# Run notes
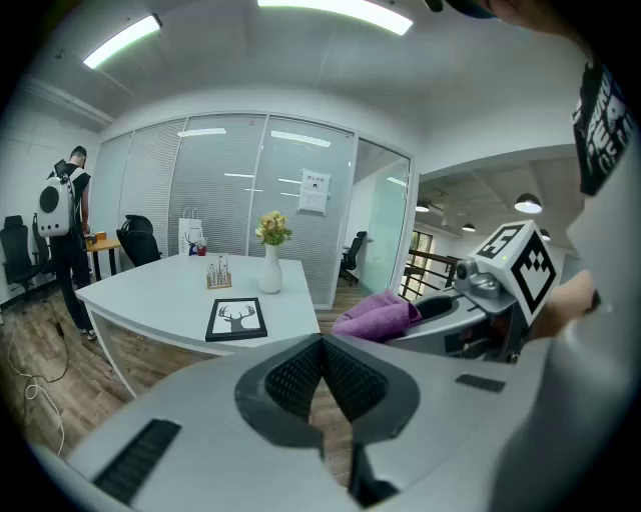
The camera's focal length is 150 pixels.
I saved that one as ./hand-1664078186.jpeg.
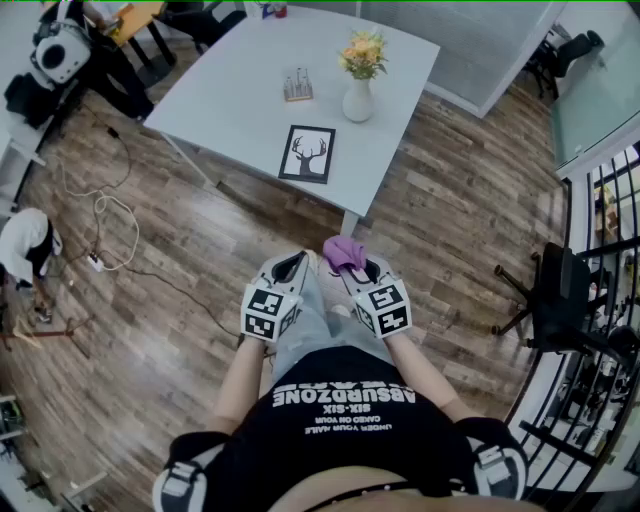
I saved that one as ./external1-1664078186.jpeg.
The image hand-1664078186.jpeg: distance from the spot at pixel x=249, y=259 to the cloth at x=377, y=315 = 1.18 meters
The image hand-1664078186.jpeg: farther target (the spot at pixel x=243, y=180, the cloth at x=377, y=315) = the spot at pixel x=243, y=180
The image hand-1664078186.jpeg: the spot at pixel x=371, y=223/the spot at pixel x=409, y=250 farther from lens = the spot at pixel x=371, y=223
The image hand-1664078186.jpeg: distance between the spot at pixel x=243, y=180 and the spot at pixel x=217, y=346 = 1.74 meters
